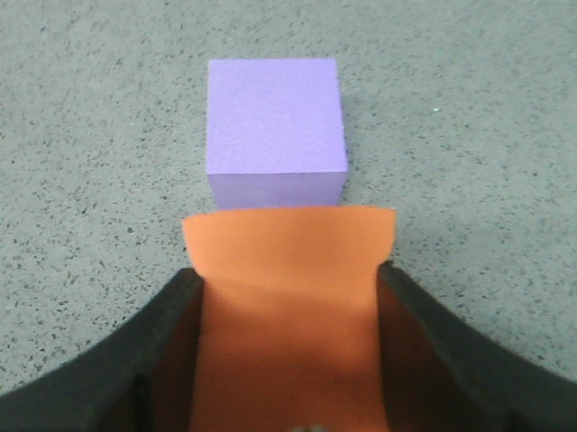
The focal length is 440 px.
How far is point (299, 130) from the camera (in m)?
0.194
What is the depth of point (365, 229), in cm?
11.5
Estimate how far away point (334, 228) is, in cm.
11.3
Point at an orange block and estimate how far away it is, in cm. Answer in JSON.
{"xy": [289, 359], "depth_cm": 10.8}
